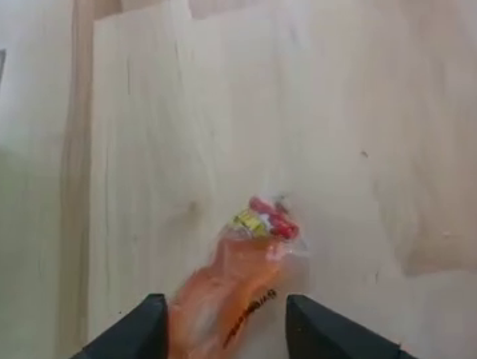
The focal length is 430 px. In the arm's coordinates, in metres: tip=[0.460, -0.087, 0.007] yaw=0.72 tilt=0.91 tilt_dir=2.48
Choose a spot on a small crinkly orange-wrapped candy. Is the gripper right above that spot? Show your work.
Small crinkly orange-wrapped candy: at (228, 283)
Going straight down, the gripper lands at: (230, 317)
Offset right in the image: about 0.000 m
Offset up in the image: about 0.009 m
Image right, in the arm's axes = (cos(yaw), sin(yaw)) = (cos(0.72), sin(0.72)) = (0.752, 0.659)
Image up, in the arm's axes = (-sin(yaw), cos(yaw)) = (-0.659, 0.752)
Move = offset right * image right + offset up * image up = 0.000 * (0.752, 0.659) + 0.009 * (-0.659, 0.752) = (-0.006, 0.007) m
Target = tip + move = (0.460, -0.087) + (-0.006, 0.007) = (0.454, -0.080) m
Distance to move = sqrt((-0.006)^2 + 0.007^2) = 0.009 m
Lined up (within 0.02 m)? 0.009 < 0.02, so yes
